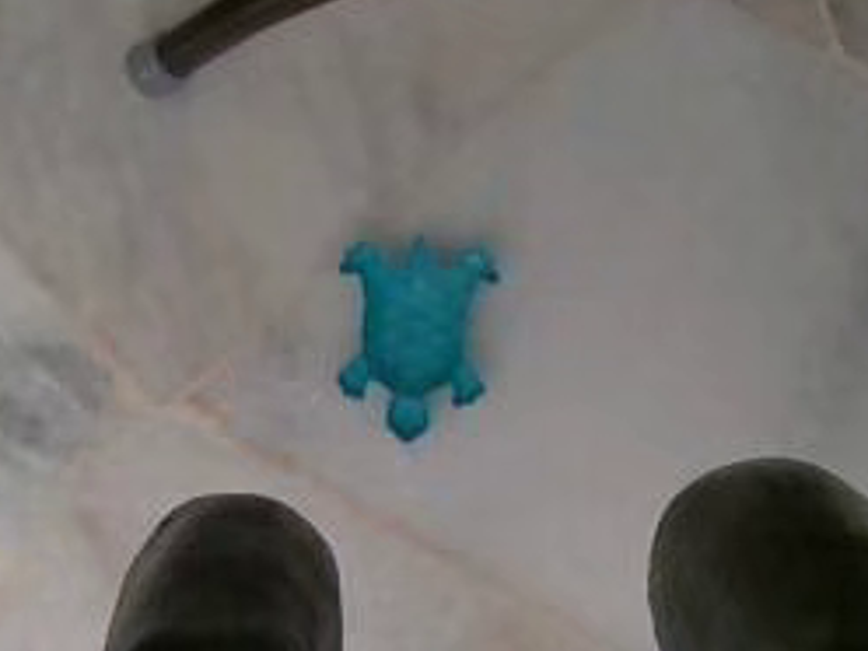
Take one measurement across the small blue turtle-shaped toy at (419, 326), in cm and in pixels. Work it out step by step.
True span ≈ 9.2 cm
Edge pixels: (416, 439), (422, 240)
Apparent span = √((422 − 416)² + (439 − 240)²) = 199 px
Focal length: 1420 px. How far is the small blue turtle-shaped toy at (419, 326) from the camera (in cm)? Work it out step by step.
Distance = focal length × true span ÷ apparent span = 1420 × 9.2 ÷ 199 = 65.6 cm
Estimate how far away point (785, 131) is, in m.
0.656
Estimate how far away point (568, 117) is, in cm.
66.1
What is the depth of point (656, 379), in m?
0.657
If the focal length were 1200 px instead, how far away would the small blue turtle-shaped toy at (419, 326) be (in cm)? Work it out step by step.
Distance = focal length × true span ÷ apparent span = 1200 × 9.2 ÷ 199 = 55.5 cm
